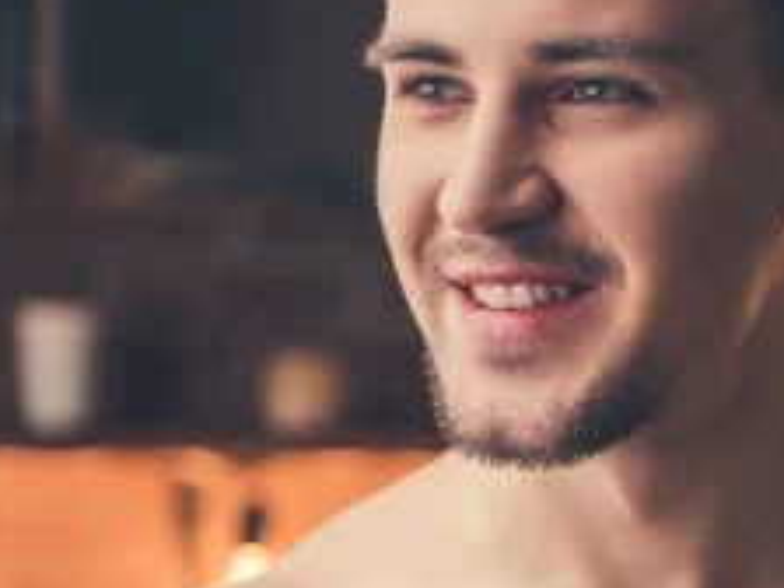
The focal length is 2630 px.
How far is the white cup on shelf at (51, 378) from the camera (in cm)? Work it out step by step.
Edge pixels: (56, 298), (56, 439)
True size ≈ 17.0 cm
Size in pixels = 439 - 298 = 141 px
Distance = focal length * true size / size in pixels = 2630 * 17.0 / 141 = 317.1 cm
